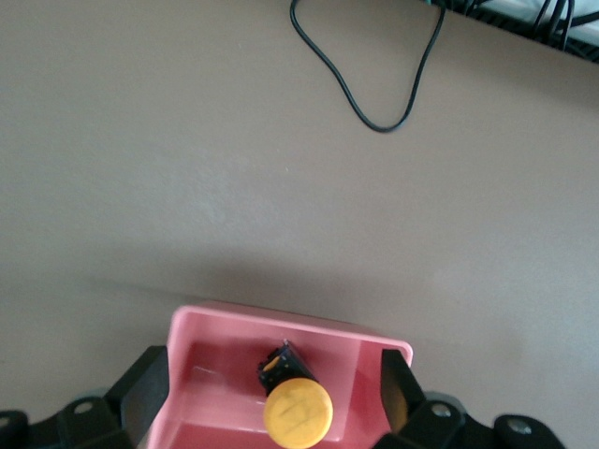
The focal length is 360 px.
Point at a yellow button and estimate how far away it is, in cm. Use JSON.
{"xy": [298, 407], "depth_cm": 19.9}
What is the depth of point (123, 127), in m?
0.27
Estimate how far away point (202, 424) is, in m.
0.27
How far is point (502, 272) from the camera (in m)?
0.31
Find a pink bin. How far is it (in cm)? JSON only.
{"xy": [219, 340], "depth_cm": 27.1}
